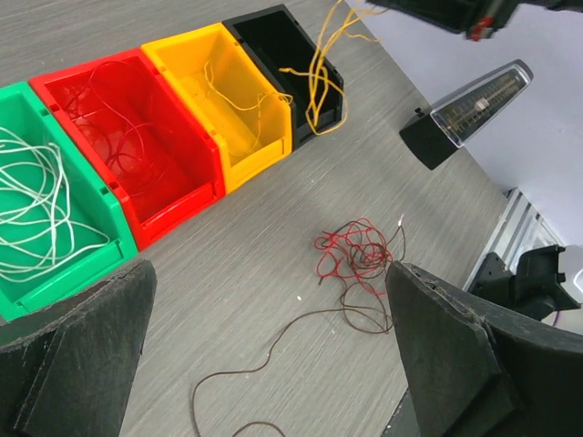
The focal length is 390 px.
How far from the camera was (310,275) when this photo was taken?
1.688ft

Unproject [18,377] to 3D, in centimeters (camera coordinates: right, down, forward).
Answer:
(-4.8, 2.8, 6.8)

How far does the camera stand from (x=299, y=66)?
0.590m

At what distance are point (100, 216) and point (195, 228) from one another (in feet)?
0.375

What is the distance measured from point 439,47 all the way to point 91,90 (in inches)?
25.19

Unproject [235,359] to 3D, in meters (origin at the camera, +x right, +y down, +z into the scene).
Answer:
(-0.062, 0.154, 0.430)

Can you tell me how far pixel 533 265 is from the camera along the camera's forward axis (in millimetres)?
560

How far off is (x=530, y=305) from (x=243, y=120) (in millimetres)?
474

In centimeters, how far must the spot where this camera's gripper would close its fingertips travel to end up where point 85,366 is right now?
7.4

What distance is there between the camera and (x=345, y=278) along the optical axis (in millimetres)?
541

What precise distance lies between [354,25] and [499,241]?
0.499m

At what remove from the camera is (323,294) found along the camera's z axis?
51.5cm

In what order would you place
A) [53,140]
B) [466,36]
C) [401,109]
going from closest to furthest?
[466,36] → [53,140] → [401,109]

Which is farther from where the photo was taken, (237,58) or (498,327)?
(237,58)

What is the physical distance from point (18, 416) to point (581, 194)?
929 mm

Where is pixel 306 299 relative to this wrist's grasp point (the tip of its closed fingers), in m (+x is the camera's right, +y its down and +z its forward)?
(0.025, 0.083, 0.350)

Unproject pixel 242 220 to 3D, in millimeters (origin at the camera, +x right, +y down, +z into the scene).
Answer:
(-62, 3, 496)

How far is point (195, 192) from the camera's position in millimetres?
428

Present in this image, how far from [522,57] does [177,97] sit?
620 millimetres

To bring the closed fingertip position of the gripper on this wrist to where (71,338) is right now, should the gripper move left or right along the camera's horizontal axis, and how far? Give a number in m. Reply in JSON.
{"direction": "left", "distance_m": 0.043}

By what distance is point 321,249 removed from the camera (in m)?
0.538

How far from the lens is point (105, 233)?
39.2 cm

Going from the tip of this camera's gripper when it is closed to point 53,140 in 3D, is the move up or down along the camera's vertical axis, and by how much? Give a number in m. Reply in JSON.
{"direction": "up", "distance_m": 0.089}

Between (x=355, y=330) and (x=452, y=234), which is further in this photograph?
(x=452, y=234)

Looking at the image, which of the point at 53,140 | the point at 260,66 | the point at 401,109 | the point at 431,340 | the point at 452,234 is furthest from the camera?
the point at 401,109

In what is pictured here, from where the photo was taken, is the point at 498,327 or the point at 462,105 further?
the point at 462,105

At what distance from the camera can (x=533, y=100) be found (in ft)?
2.379
